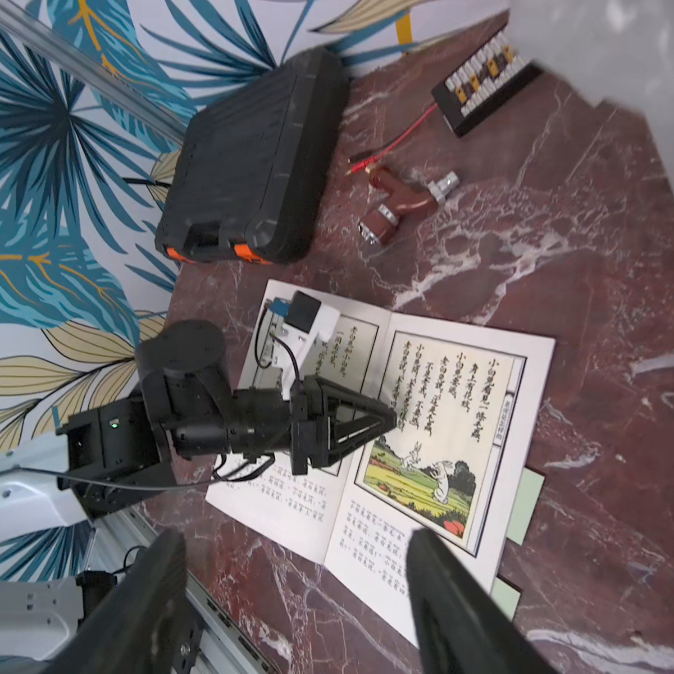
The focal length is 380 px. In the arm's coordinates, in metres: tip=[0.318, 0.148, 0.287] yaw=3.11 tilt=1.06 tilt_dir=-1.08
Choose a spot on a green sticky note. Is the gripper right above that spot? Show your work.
Green sticky note: pixel (530, 485)
Going straight down, the gripper lands at: (539, 517)
Gap right in the image ≈ -0.002 m
Gap up in the image ≈ 0.021 m
Image right, in the arm's axes = (cos(yaw), sin(yaw)) = (cos(3.11), sin(3.11)) = (-1.000, 0.032)
Image up, in the arm's axes = (-sin(yaw), cos(yaw)) = (-0.032, -1.000)
Move = gap right × image right + gap up × image up = -0.002 × (-1.000, 0.032) + 0.021 × (-0.032, -1.000) = (0.001, -0.021) m
Target = tip + move = (0.318, 0.148) + (0.001, -0.021) = (0.319, 0.127) m
Distance to move = √(0.001² + (-0.021)²) = 0.021 m
Lined up (within 0.02 m)? 0.021 ≥ 0.02, so no
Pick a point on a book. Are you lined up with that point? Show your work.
Book: pixel (459, 377)
Going straight down, the gripper lands at: (539, 517)
Gap right in the image ≈ -0.042 m
Gap up in the image ≈ 0.110 m
Image right, in the arm's axes = (cos(yaw), sin(yaw)) = (cos(3.11), sin(3.11)) = (-1.000, 0.032)
Image up, in the arm's axes = (-sin(yaw), cos(yaw)) = (-0.032, -1.000)
Move = gap right × image right + gap up × image up = -0.042 × (-1.000, 0.032) + 0.110 × (-0.032, -1.000) = (0.038, -0.111) m
Target = tip + move = (0.318, 0.148) + (0.038, -0.111) = (0.356, 0.037) m
Distance to move = √(0.038² + (-0.111)²) = 0.117 m
Lined up (within 0.02 m)? 0.117 ≥ 0.02, so no
